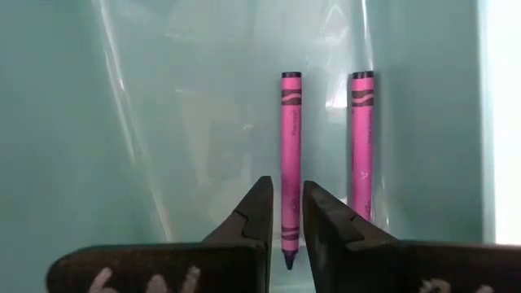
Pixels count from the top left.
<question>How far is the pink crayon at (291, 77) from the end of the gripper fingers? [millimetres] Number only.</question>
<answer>47</answer>
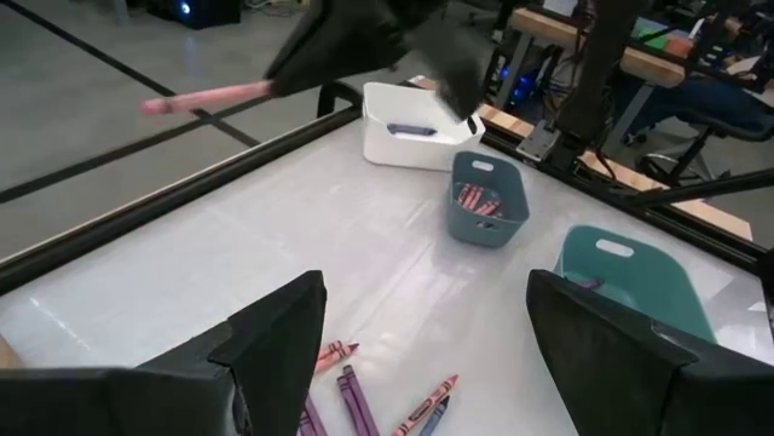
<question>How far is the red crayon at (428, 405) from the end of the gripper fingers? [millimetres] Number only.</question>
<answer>300</answer>
